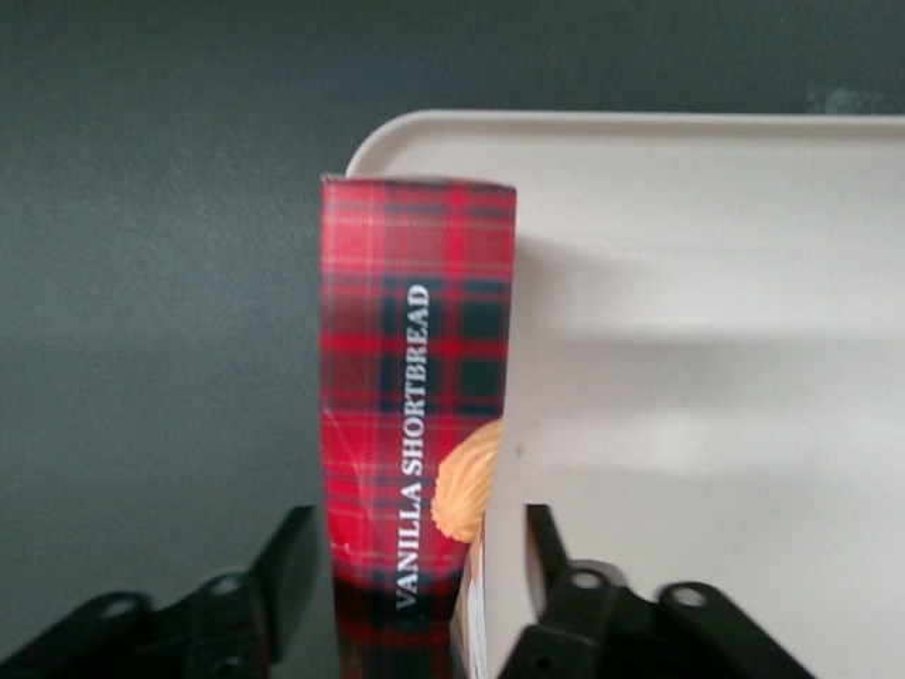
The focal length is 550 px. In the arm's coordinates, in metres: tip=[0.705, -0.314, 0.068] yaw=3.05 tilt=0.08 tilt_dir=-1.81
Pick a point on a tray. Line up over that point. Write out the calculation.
Tray: at (704, 399)
Spot straight below the gripper: (415, 522)
Offset right in the image ≈ 0.115 m
Offset up in the image ≈ 0.025 m
Image right, in the arm's axes = (cos(yaw), sin(yaw)) = (cos(3.05), sin(3.05)) = (-0.996, 0.091)
Image up, in the arm's axes = (-sin(yaw), cos(yaw)) = (-0.091, -0.996)
Move = offset right × image right + offset up × image up = 0.115 × (-0.996, 0.091) + 0.025 × (-0.091, -0.996) = (-0.117, -0.014) m
Target = tip + move = (0.705, -0.314) + (-0.117, -0.014) = (0.588, -0.328) m
Distance to move = √((-0.117)² + (-0.014)²) = 0.118 m
Lined up to begin with (within 0.02 m)? 0.118 ≥ 0.02, so no
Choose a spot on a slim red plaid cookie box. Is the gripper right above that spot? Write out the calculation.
Slim red plaid cookie box: at (416, 253)
Spot straight below the gripper: (415, 522)
Offset right in the image ≈ 0.004 m
Offset up in the image ≈ 0.075 m
Image right, in the arm's axes = (cos(yaw), sin(yaw)) = (cos(3.05), sin(3.05)) = (-0.996, 0.091)
Image up, in the arm's axes = (-sin(yaw), cos(yaw)) = (-0.091, -0.996)
Move = offset right × image right + offset up × image up = 0.004 × (-0.996, 0.091) + 0.075 × (-0.091, -0.996) = (-0.011, -0.074) m
Target = tip + move = (0.705, -0.314) + (-0.011, -0.074) = (0.694, -0.388) m
Distance to move = √((-0.011)² + (-0.074)²) = 0.075 m
Lined up (within 0.02 m)? 0.075 ≥ 0.02, so no
